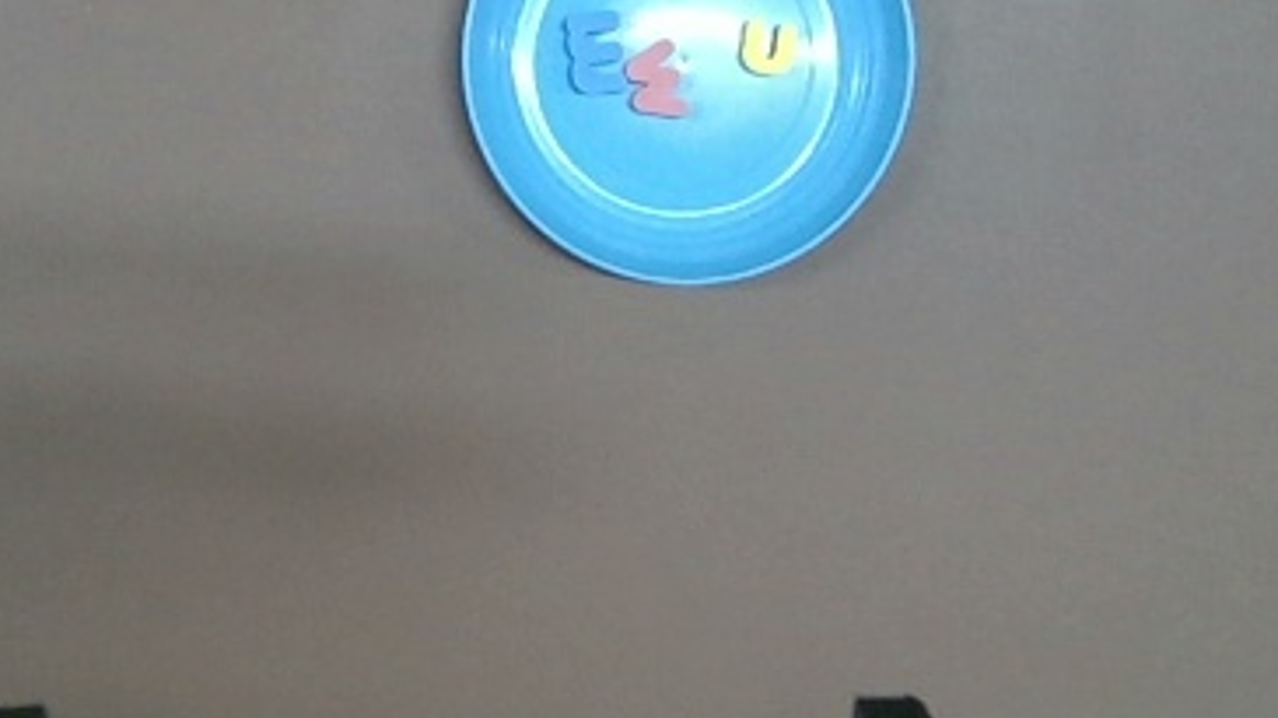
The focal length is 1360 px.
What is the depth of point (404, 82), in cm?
61.3
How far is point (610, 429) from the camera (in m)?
0.625
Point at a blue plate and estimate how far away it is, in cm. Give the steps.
Position in the image: (691, 12)
Edge pixels: (463, 56), (915, 56)
Size in pixels = 915 − 463 = 452 px
True size ≈ 19.6 cm
Depth = focal length × true size ÷ size in pixels = 1360 × 19.6 ÷ 452 = 59.0 cm
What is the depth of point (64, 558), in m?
0.630
